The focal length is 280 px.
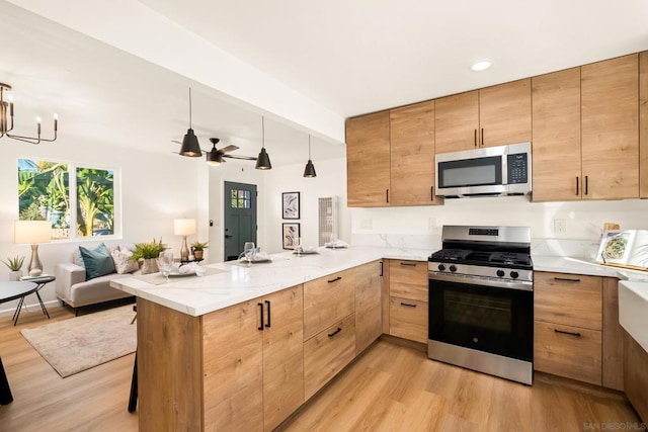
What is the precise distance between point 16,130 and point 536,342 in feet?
20.2

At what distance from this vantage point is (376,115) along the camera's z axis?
305cm

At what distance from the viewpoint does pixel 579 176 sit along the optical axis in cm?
217

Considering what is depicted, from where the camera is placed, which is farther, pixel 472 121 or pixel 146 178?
pixel 146 178

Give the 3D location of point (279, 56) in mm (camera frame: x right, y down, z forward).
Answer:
(-307, -1117, 1975)

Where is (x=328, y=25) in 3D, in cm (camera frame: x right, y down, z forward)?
(3, -112, 166)

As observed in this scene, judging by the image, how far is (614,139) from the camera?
207 centimetres

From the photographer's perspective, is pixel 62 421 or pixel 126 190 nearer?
pixel 62 421

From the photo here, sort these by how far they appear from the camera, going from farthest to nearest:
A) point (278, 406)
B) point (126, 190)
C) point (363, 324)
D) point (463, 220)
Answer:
point (126, 190), point (463, 220), point (363, 324), point (278, 406)

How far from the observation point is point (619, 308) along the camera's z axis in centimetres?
174

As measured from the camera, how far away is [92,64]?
213 cm

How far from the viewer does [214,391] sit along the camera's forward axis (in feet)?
4.08

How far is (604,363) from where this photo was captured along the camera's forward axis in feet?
6.21

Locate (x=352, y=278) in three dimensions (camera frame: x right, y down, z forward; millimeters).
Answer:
(230, 501, 2256)

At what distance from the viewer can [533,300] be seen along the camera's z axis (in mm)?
2043

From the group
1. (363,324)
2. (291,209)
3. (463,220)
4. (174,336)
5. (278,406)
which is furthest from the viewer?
(291,209)

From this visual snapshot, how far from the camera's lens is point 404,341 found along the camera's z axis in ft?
8.91

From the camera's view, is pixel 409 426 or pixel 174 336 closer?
pixel 174 336

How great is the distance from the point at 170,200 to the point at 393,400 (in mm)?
4942

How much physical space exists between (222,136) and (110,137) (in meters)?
1.65

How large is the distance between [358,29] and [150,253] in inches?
109

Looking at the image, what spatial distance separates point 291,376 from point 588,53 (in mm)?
2942

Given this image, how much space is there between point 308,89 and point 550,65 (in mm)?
1881
